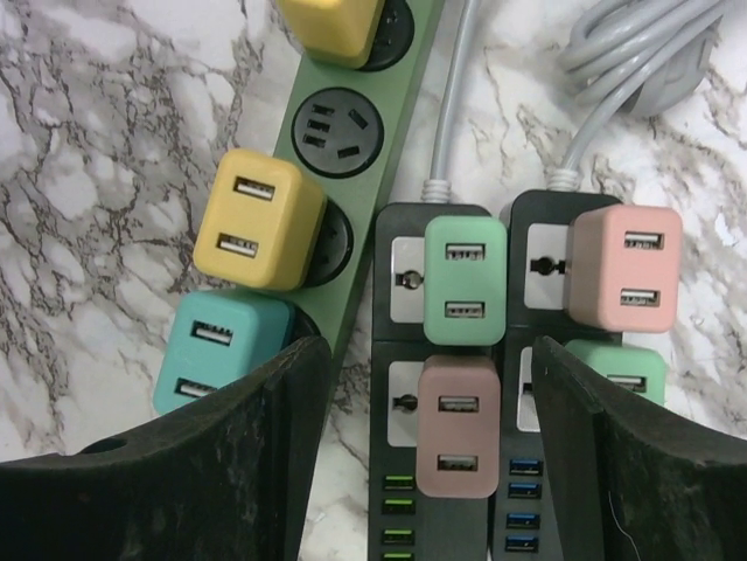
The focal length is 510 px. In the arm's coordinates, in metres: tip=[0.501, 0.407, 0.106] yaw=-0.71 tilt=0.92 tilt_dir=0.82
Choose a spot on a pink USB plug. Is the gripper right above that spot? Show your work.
Pink USB plug: at (627, 236)
Going straight down, the gripper lands at: (428, 345)
Error right in the picture ≈ 0.062 m
Error up in the picture ≈ 0.034 m
Picture right, in the arm's axes = (cos(yaw), sin(yaw)) = (cos(-0.71), sin(-0.71)) = (0.758, -0.652)
Picture up, in the arm's axes = (-sin(yaw), cos(yaw)) = (0.652, 0.758)
Move = error right × picture right + error up × picture up = 0.062 × (0.758, -0.652) + 0.034 × (0.652, 0.758) = (0.069, -0.015) m
Target = tip + move = (0.501, 0.407) + (0.069, -0.015) = (0.570, 0.392) m
Distance to move = √(0.069² + (-0.015)²) = 0.071 m
Lined up (within 0.02 m)? 0.071 ≥ 0.02, so no
